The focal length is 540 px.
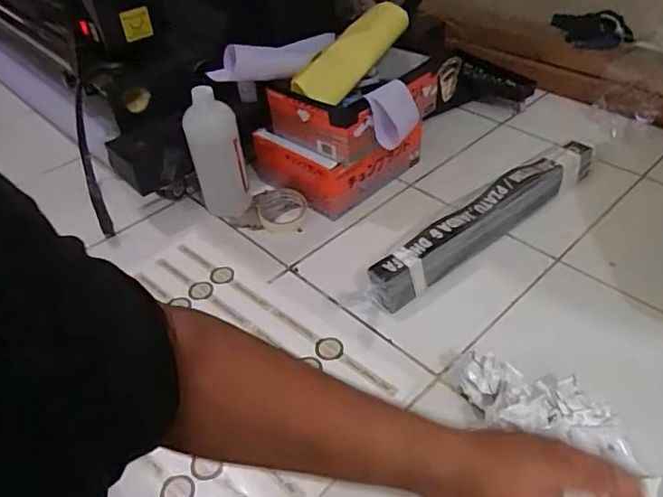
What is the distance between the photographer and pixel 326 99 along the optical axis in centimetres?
89.1

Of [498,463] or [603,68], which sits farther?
[603,68]

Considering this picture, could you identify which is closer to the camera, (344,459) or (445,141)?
(344,459)

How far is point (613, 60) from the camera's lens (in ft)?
3.795

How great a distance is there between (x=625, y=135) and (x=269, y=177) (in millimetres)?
705

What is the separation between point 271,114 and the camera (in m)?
0.943

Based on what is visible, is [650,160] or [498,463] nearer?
[498,463]

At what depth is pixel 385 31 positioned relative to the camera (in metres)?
0.926

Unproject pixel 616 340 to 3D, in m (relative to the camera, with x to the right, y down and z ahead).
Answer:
(0.381, 0.123, 0.724)

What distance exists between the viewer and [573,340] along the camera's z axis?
0.728m

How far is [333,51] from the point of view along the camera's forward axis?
0.905 m

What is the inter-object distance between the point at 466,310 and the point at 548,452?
17.49 inches

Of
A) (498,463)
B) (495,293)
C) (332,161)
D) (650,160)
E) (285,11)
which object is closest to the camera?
(498,463)

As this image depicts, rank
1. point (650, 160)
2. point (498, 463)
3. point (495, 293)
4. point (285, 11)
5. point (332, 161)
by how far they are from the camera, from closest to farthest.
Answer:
point (498, 463), point (495, 293), point (332, 161), point (650, 160), point (285, 11)

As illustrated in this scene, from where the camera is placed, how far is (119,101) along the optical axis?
96.2 centimetres

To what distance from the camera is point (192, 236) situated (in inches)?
37.68

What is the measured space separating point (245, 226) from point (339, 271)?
21.5 centimetres

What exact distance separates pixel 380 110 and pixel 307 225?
0.236 meters

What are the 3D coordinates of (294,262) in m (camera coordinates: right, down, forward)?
(-0.060, 0.023, 0.885)

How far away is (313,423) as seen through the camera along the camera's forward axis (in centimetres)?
36.5

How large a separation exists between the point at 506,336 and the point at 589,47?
2.606ft

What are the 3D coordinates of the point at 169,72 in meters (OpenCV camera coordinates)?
(-0.290, -0.315, 0.977)

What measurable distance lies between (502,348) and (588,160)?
43.2 cm
